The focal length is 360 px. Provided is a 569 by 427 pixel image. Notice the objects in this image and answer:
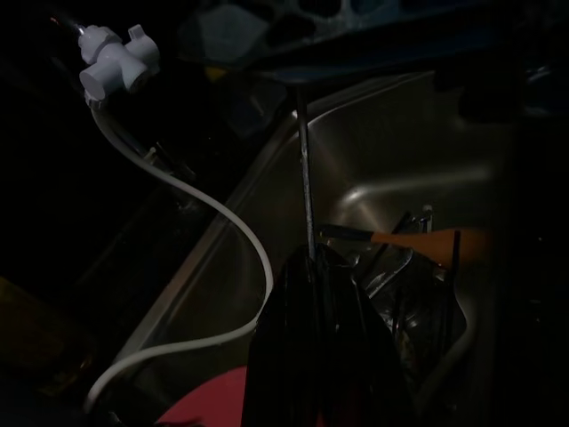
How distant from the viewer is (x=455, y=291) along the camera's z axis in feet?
1.49

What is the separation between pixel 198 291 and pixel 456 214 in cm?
40.0

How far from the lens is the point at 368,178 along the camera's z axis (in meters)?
0.66

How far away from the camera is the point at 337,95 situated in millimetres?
614

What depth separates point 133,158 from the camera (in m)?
0.43

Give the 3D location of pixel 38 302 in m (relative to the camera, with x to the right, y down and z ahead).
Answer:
(-0.283, 0.101, 0.409)

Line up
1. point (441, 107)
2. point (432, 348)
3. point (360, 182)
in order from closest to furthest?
point (432, 348), point (441, 107), point (360, 182)

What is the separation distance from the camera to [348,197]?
26.40 inches

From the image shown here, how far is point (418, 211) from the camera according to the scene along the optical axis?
0.58 metres

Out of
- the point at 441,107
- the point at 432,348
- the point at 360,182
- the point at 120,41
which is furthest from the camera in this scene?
the point at 360,182

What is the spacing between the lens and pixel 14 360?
403 mm

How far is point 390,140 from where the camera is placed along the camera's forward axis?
0.59 metres

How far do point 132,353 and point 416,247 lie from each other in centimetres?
40.3

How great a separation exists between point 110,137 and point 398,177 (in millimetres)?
462

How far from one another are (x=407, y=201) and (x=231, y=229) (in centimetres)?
30.3

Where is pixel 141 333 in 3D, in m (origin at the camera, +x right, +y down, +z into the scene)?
(-0.176, 0.148, 0.441)

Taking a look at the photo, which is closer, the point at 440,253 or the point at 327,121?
the point at 440,253

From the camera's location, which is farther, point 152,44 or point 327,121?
point 327,121

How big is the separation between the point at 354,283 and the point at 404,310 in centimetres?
44.7

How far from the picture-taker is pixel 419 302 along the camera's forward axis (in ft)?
1.58

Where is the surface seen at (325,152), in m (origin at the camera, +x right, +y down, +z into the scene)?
(0.078, -0.112, 0.644)

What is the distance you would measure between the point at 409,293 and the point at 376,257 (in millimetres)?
84

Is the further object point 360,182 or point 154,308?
point 360,182
